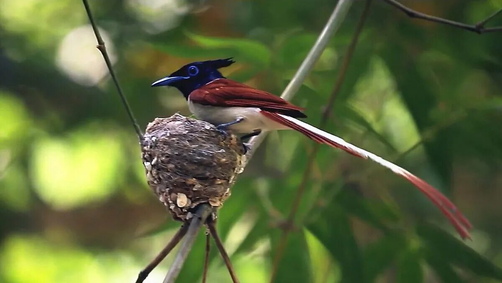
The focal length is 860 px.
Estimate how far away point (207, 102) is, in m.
0.681
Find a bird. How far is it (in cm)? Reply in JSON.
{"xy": [274, 115], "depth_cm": 63.6}
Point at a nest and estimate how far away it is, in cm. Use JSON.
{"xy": [190, 164], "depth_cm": 69.3}
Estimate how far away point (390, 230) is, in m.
0.840
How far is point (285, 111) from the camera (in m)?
0.638
